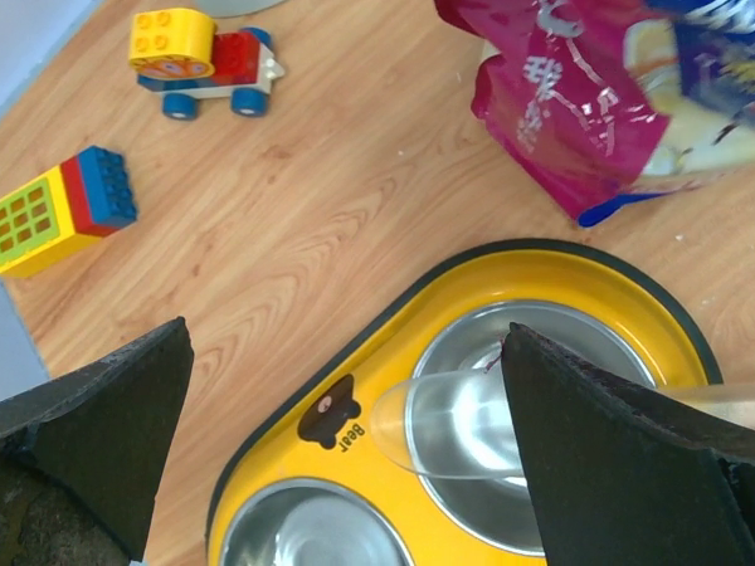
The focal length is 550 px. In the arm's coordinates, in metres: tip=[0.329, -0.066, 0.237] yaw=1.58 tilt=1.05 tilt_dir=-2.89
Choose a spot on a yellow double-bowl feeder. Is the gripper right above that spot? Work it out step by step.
Yellow double-bowl feeder: pixel (316, 503)
Where the gripper would land: (466, 333)
Gap right in the image ≈ -0.099 m
Gap up in the image ≈ -0.110 m
Image right, in the arm's axes = (cos(yaw), sin(yaw)) = (cos(1.58), sin(1.58)) = (-0.009, 1.000)
Image up, in the arm's axes = (-sin(yaw), cos(yaw)) = (-1.000, -0.009)
Move = gap right × image right + gap up × image up = -0.099 × (-0.009, 1.000) + (-0.110) × (-1.000, -0.009) = (0.111, -0.098) m
Goal = tip + move = (0.329, -0.066) + (0.111, -0.098) = (0.440, -0.164) m
Length of the move = √(0.111² + (-0.098)²) = 0.148 m
Lined up (within 0.02 m)? 0.148 ≥ 0.02, so no
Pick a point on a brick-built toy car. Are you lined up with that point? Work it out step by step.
Brick-built toy car: pixel (194, 63)
Where the gripper would land: (466, 333)
Gap right in the image ≈ -0.175 m
Gap up in the image ≈ 0.181 m
Image right, in the arm's axes = (cos(yaw), sin(yaw)) = (cos(1.58), sin(1.58)) = (-0.009, 1.000)
Image up, in the arm's axes = (-sin(yaw), cos(yaw)) = (-1.000, -0.009)
Move = gap right × image right + gap up × image up = -0.175 × (-0.009, 1.000) + 0.181 × (-1.000, -0.009) = (-0.179, -0.177) m
Goal = tip + move = (0.329, -0.066) + (-0.179, -0.177) = (0.150, -0.243) m
Length of the move = √((-0.179)² + (-0.177)²) = 0.252 m
Lined up (within 0.02 m)? 0.252 ≥ 0.02, so no
